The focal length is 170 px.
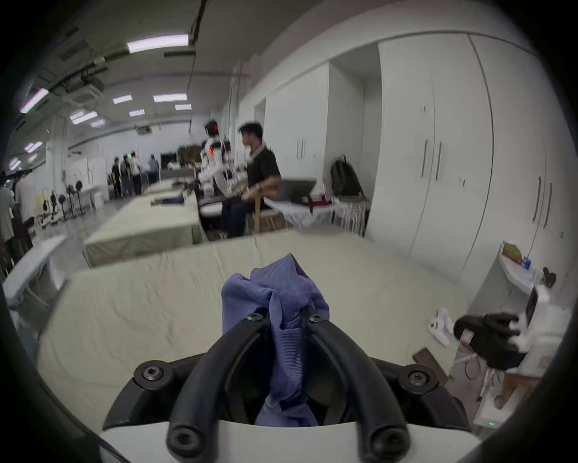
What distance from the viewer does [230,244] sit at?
3.080 feet

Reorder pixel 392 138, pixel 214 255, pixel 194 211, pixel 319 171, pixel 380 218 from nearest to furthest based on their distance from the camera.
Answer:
1. pixel 214 255
2. pixel 392 138
3. pixel 380 218
4. pixel 194 211
5. pixel 319 171

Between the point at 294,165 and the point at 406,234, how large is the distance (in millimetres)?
1700

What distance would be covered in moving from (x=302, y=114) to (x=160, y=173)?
4.619 m

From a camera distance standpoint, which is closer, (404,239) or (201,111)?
(404,239)

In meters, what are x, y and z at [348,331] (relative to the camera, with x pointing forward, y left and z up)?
(0.467, -0.188, -0.314)

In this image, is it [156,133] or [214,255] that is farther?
[156,133]

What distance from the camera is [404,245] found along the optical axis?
1157 millimetres

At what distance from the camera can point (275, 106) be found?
2410 mm

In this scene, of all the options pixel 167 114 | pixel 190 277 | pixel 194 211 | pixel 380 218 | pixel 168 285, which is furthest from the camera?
pixel 167 114

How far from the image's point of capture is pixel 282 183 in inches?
45.15

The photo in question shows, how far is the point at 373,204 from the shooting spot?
4.458 ft

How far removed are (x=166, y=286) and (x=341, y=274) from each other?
0.767 metres

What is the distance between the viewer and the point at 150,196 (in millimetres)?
2194

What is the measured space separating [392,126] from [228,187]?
6.694 feet

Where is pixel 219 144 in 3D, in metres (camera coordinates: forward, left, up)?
(1.860, 0.881, 1.110)

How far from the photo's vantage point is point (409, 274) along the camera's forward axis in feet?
2.468

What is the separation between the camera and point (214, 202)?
2273 millimetres

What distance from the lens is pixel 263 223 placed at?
65.33 inches

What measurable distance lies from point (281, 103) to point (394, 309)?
297.0 centimetres

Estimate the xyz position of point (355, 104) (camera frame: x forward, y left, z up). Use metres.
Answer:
(1.701, -0.852, 1.655)

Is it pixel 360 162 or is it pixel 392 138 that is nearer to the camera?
pixel 392 138

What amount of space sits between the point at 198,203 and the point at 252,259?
1.936 metres
